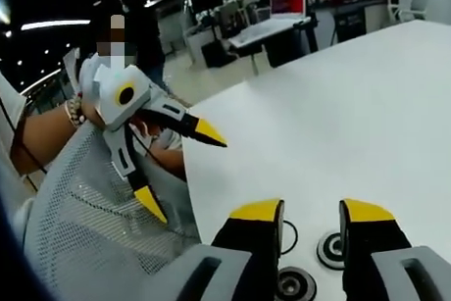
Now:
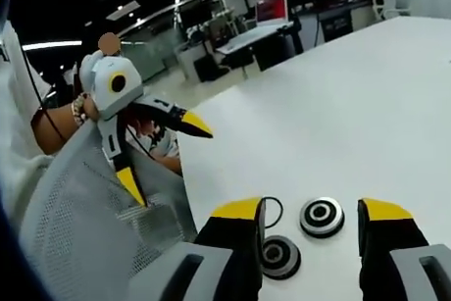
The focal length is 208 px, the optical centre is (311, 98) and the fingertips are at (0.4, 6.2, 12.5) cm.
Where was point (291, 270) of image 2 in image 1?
out of view
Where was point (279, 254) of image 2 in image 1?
[296, 287]
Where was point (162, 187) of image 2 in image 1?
[169, 198]
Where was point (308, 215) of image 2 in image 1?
[327, 248]
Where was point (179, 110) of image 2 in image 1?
[192, 118]
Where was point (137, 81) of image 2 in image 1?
[145, 87]
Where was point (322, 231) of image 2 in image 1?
[340, 265]
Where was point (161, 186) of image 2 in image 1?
[168, 197]
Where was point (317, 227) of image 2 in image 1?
[336, 262]
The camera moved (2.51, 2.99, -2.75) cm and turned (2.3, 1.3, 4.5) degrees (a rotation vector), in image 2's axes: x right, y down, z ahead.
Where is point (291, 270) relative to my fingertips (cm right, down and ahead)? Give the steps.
Same point in image 1: out of view, so can't triangulate
Depth by eye ≈ 13.3 cm
Right of the camera ≈ -1.8 cm
Down from the camera ≈ 14.7 cm
Offset = (right, down, depth) - fingertips = (-1.8, 14.7, 13.3) - (0.4, 6.2, 12.5) = (-2.2, 8.5, 0.8) cm
Between the fingers? no
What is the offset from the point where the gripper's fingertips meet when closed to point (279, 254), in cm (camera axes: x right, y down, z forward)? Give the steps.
Same point in image 1: (296, 287)
Lens distortion: too large to triangulate
Depth by eye ≈ 14.3 cm
Right of the camera ≈ -2.8 cm
Down from the camera ≈ 13.6 cm
Offset = (right, down, depth) - fingertips = (-2.8, 13.6, 14.3) - (0.4, 6.2, 12.5) = (-3.2, 7.4, 1.8) cm
Between the fingers? no
